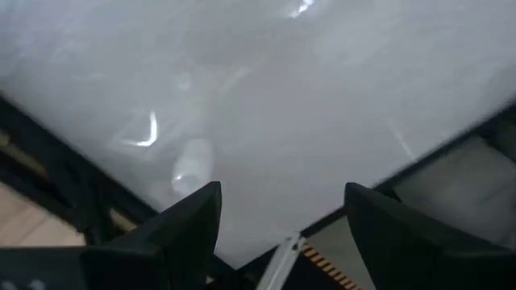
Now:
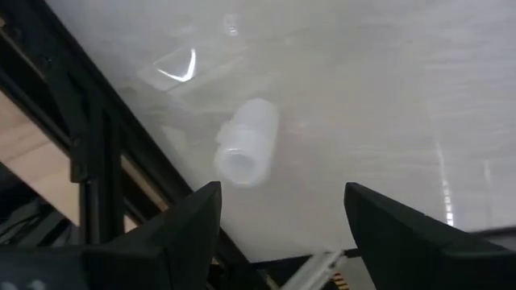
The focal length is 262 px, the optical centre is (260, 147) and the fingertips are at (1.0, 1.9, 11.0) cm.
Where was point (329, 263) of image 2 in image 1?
[291, 246]
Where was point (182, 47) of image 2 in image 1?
[140, 114]
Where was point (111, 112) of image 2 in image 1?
[97, 180]
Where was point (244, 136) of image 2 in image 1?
[187, 165]
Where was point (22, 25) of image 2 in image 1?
[22, 139]
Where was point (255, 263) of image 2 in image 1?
[239, 268]
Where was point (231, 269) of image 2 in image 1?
[220, 279]
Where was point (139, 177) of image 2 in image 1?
[126, 223]
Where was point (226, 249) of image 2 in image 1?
[212, 264]
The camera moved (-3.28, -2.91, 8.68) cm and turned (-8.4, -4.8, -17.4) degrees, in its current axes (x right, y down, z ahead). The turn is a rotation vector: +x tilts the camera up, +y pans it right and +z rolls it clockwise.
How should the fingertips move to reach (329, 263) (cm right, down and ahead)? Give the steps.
Match in image 1: (291, 246)
Lens distortion: small
Without the rotation = (291, 246) rotated by (8.4, 4.8, 17.4) degrees = (287, 213)
Shift in y = 213 - 263 = -50 px
Pixels from centre = 213 - 147 = 66 px
Depth = (focal length × move down - pixels from centre × move ahead) / shift = (262 × (-2.91) - 66 × 8.68) / (-50) = (-762.42 - 572.88) / (-50) = -1335.3 / (-50) = 26.7 cm
Right of the camera = (x - centre x) × depth / focal length = (329 - 260) × 26.7 / 262 = 7.0 cm
Down from the camera = (y - centre y) × depth / focal length = (263 - 147) × 26.7 / 262 = 11.8 cm
From the fingertips = (right, down, depth) - fingertips = (7.0, 11.8, 26.7) - (1.0, 1.9, 11.0) = (6.0, 9.9, 15.7) cm
Between the fingers? no
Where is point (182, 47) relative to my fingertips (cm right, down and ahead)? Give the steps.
Match in image 1: (140, 114)
Lens distortion: small
Without the rotation = (140, 114) rotated by (8.4, 4.8, 17.4) degrees = (182, 44)
Shift in y = 44 - 47 = -3 px, too small to triangulate
Depth ≈ 19.1 cm
Right of the camera = (x - centre x) × depth / focal length = (182 - 260) × 19.1 / 262 = -5.7 cm
Down from the camera = (y - centre y) × depth / focal length = (47 - 147) × 19.1 / 262 = -7.3 cm
From the fingertips = (right, down, depth) - fingertips = (-5.7, -7.3, 19.1) - (1.0, 1.9, 11.0) = (-6.7, -9.2, 8.1) cm
Between the fingers? no
